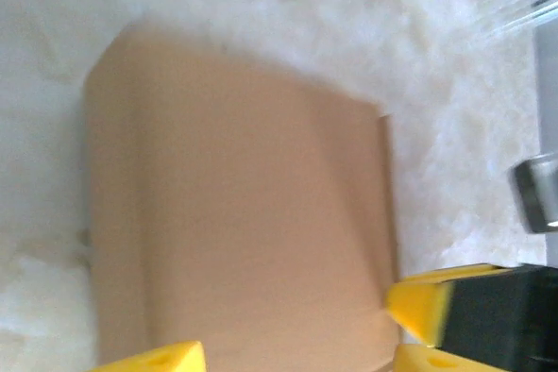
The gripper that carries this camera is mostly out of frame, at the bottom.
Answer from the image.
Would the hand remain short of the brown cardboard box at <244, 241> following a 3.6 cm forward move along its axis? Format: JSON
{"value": true}
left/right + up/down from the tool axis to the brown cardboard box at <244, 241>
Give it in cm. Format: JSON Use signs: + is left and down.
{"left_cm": 2.1, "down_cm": -0.3}
